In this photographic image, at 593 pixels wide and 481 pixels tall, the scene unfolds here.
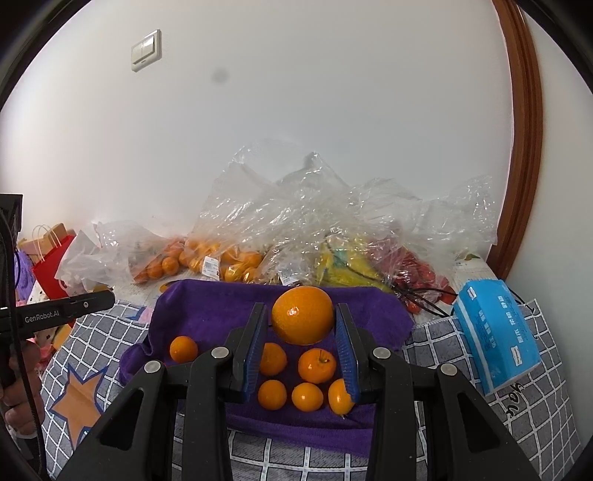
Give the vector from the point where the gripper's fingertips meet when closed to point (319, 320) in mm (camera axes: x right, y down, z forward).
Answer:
(8, -3, -22)

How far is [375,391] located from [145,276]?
0.508 meters

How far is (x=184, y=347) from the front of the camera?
258 mm

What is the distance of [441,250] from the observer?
34.3cm

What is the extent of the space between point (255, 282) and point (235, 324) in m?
0.078

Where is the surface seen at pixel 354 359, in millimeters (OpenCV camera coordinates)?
(20, 40, 76)

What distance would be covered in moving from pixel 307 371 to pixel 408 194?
24.0cm

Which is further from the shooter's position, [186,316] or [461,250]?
[461,250]

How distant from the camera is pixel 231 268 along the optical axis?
1.273ft

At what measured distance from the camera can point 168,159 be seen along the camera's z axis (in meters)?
0.401

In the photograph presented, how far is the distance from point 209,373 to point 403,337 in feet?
0.868

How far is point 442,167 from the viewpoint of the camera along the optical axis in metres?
0.354

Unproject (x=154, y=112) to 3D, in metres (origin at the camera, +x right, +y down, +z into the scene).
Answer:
(-0.311, -0.296, 0.343)

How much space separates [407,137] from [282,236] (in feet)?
0.940

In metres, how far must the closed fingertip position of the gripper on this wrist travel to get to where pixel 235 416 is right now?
0.156

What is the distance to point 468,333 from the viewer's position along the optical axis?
23.5 centimetres

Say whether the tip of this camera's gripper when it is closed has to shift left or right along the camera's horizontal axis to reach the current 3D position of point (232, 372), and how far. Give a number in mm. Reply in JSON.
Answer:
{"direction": "left", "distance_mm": 25}

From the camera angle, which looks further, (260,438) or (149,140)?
(149,140)

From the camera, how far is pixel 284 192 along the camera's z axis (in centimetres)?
38.5

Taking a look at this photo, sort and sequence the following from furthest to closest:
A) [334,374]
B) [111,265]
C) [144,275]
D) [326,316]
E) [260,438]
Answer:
[144,275]
[111,265]
[334,374]
[260,438]
[326,316]

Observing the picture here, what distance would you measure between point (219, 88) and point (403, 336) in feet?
1.639

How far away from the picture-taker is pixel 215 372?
2.59 inches

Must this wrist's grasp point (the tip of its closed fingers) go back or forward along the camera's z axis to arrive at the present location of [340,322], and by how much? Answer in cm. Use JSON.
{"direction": "back", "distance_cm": 2.5}

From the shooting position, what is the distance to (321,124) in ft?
1.140

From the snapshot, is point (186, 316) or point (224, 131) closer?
point (186, 316)

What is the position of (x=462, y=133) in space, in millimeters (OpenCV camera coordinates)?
(307, -225, 309)

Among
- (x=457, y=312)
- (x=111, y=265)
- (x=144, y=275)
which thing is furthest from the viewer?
(x=144, y=275)
